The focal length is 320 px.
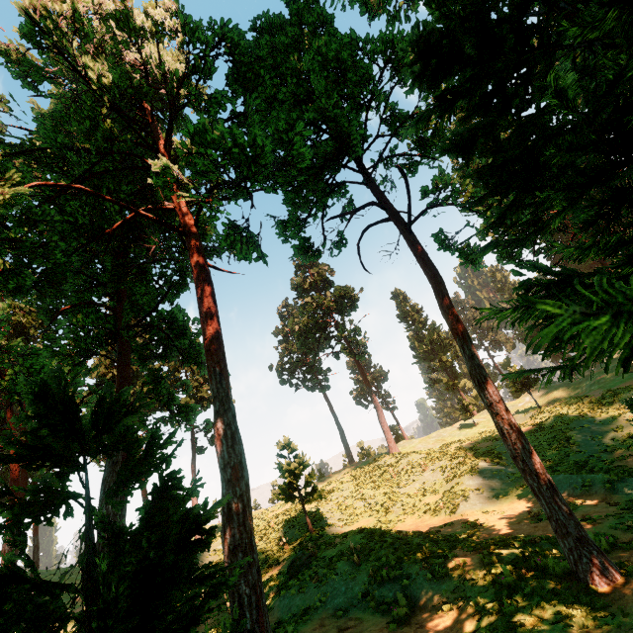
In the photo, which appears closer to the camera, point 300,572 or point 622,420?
point 300,572

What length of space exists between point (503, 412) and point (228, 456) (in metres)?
7.56

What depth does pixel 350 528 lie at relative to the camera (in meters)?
20.9

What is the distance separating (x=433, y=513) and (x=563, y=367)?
686 inches

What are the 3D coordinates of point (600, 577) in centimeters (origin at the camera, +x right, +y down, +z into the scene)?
(628, 575, 698)

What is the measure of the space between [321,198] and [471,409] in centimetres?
3584

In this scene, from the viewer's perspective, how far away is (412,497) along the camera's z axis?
22.1 m

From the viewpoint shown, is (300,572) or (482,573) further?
(300,572)

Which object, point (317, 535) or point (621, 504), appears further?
point (317, 535)

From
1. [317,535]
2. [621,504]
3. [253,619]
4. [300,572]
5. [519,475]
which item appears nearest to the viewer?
[253,619]

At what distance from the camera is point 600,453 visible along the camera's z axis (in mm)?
18672

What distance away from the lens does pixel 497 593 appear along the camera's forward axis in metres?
8.25

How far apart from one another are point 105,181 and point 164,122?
7.98 metres

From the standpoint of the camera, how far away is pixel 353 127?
9492 millimetres

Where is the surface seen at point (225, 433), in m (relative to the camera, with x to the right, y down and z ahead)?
(-2.43, 3.11, 8.39)

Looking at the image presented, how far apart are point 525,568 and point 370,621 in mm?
4943

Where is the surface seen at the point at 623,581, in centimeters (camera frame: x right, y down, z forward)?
(664, 572, 685)

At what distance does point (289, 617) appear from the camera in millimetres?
12031

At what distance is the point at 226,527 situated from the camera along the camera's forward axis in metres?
7.39

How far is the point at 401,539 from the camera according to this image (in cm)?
1430

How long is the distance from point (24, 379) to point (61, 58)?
45.7 feet

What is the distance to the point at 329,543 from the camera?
611 inches

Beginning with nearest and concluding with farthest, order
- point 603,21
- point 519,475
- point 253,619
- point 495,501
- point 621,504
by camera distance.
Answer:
point 603,21 → point 253,619 → point 621,504 → point 495,501 → point 519,475
